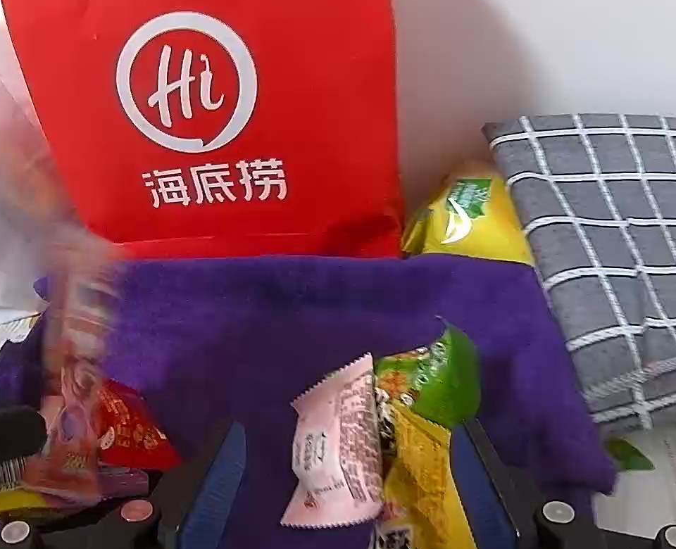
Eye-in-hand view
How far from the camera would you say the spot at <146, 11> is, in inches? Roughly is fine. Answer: Approximately 7 in.
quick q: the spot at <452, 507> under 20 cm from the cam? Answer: Yes.
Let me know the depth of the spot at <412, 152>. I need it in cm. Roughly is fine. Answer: Approximately 34 cm.
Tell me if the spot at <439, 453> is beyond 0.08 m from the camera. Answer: Yes.
